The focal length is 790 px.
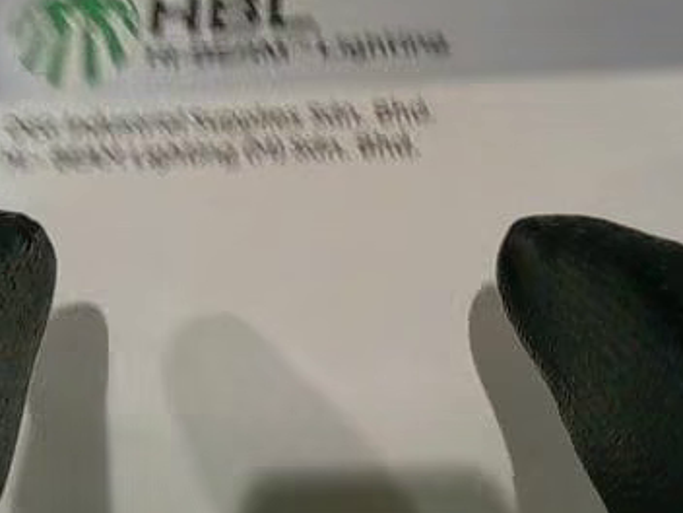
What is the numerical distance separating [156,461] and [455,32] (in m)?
0.091

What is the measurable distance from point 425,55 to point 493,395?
2.37 inches

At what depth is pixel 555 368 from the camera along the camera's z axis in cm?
10.1

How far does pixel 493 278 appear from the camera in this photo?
0.132 meters

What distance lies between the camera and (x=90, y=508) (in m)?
0.122

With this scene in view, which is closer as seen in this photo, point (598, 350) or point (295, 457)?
point (598, 350)

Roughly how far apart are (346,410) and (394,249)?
0.090 ft

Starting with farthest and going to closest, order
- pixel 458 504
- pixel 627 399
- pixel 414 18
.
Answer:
pixel 414 18
pixel 458 504
pixel 627 399

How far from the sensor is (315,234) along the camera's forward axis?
0.440 ft

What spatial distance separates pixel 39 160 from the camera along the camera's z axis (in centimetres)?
13.6

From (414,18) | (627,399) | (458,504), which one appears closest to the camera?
(627,399)

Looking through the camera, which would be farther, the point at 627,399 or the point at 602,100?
the point at 602,100

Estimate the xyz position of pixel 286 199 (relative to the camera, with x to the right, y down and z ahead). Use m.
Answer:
(-0.010, -0.010, 0.136)

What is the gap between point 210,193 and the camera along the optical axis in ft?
0.445

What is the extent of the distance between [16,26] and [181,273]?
0.060 m

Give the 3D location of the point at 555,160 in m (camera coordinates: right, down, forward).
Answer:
(0.036, -0.016, 0.138)

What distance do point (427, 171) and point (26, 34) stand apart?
81 mm

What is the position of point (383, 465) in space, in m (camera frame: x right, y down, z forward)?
(0.006, 0.031, 0.124)

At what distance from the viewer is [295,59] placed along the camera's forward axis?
0.467ft

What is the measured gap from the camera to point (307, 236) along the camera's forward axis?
0.440 feet

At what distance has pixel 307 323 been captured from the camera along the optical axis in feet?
0.426

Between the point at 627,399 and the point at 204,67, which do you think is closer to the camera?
the point at 627,399
